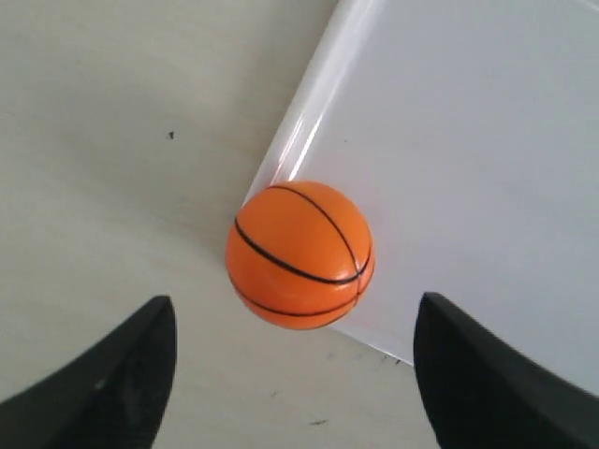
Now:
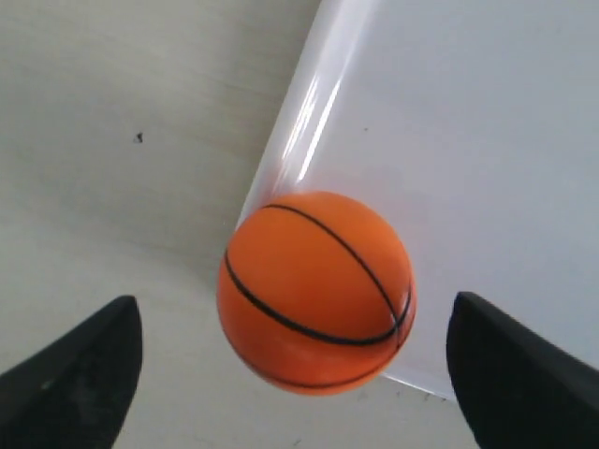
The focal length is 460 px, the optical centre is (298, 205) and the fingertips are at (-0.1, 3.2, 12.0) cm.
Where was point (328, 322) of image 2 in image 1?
[312, 266]
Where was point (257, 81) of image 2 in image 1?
[266, 100]
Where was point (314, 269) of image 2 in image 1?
[303, 230]
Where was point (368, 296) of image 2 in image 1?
[340, 252]
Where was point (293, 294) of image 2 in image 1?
[288, 246]
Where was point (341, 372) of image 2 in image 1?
[319, 304]
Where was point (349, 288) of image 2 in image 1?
[328, 246]
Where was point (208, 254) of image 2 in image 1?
[216, 231]
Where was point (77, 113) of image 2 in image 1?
[123, 113]
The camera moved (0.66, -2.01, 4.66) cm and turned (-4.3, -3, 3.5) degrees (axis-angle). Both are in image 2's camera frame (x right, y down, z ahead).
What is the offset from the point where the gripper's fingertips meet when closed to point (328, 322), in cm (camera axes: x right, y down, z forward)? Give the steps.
Same point in image 1: (312, 266)
Lens distortion: small
With the camera's turn undone = (312, 266) rotated by (4.3, 3, -3.5) degrees = (339, 230)
Parallax in y = 230 - 322 = -92 px
Pixels from centre = 230 - 205 = 25 px
Depth = (focal length × move down - pixels from centre × move ahead) / parallax = (460 × (-2.01) - 25 × 4.66) / (-92) = (-924.6 - 116.5) / (-92) = -1041.1 / (-92) = 11.3 cm
Right of the camera = (x - centre x) × depth / focal length = (328 - 298) × 11.3 / 460 = 0.7 cm
Down from the camera = (y - centre y) × depth / focal length = (322 - 205) × 11.3 / 460 = 2.9 cm
Offset = (right, down, depth) - fingertips = (0.7, 2.9, 11.3) - (-0.1, 3.2, 12.0) = (0.8, -0.3, -0.7) cm
Between the fingers? yes
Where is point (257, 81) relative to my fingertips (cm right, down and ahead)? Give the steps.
Same point in image 1: (266, 100)
Lens distortion: small
With the camera's turn undone = (266, 100) rotated by (4.3, 3, -3.5) degrees = (282, 65)
Parallax in x = 282 - 257 = 25 px
Pixels from centre = 282 - 298 = -16 px
Depth = (focal length × move right - pixels from centre × move ahead) / parallax = (460 × 0.66 - (-16) × 4.66) / 25 = (303.6 - (-74.56)) / 25 = 378.16 / 25 = 15.1 cm
Right of the camera = (x - centre x) × depth / focal length = (257 - 298) × 15.1 / 460 = -1.3 cm
Down from the camera = (y - centre y) × depth / focal length = (81 - 205) × 15.1 / 460 = -4.1 cm
Offset = (right, down, depth) - fingertips = (-1.3, -4.1, 15.1) - (-0.1, 3.2, 12.0) = (-1.2, -7.3, 3.1) cm
Between the fingers? no
